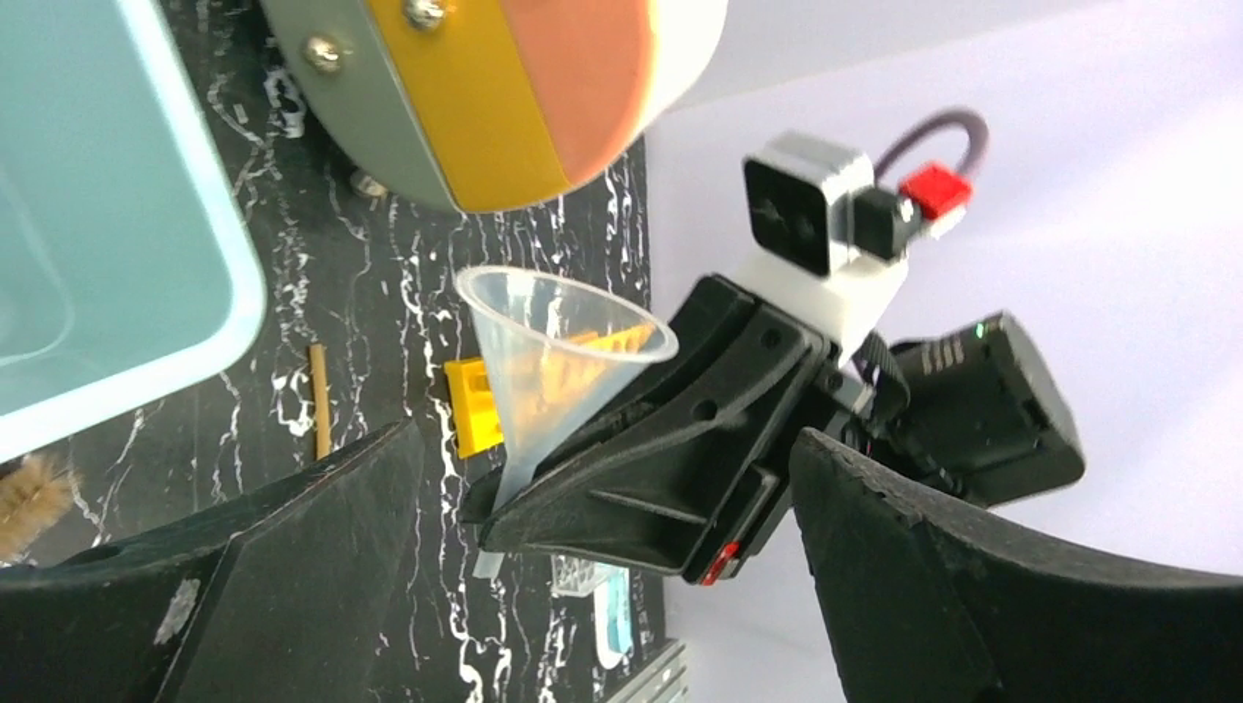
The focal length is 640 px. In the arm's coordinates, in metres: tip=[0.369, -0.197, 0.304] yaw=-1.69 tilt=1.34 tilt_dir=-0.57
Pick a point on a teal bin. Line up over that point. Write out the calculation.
Teal bin: at (131, 279)
Going straight down, the gripper lands at: (41, 452)
Gap right in the image ≈ -0.016 m (measured in the arm's xy plane; from this camera angle, the point appears right of the landing spot)
Gap up in the image ≈ 0.064 m
Image right, in the arm's axes = (cos(yaw), sin(yaw)) = (cos(-1.69), sin(-1.69)) = (-0.119, -0.993)
Image up, in the arm's axes = (-sin(yaw), cos(yaw)) = (0.993, -0.119)
Move = gap right × image right + gap up × image up = -0.016 × (-0.119, -0.993) + 0.064 × (0.993, -0.119) = (0.065, 0.008) m
New position = tip + move = (0.369, -0.197) + (0.065, 0.008) = (0.434, -0.189) m
Length of the move = √(0.065² + 0.008²) = 0.065 m
Lined up to begin with (within 0.02 m)? 0.065 ≥ 0.02, so no
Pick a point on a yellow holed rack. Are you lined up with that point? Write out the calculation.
Yellow holed rack: at (477, 421)
Going straight down, the gripper lands at: (41, 452)
Gap right in the image ≈ 0.276 m
Gap up in the image ≈ 0.035 m
Image right, in the arm's axes = (cos(yaw), sin(yaw)) = (cos(-1.69), sin(-1.69)) = (-0.119, -0.993)
Image up, in the arm's axes = (-sin(yaw), cos(yaw)) = (0.993, -0.119)
Move = gap right × image right + gap up × image up = 0.276 × (-0.119, -0.993) + 0.035 × (0.993, -0.119) = (0.002, -0.278) m
New position = tip + move = (0.369, -0.197) + (0.002, -0.278) = (0.371, -0.475) m
Length of the move = √(0.002² + (-0.278)²) = 0.278 m
Lined up (within 0.02 m)? 0.278 ≥ 0.02, so no
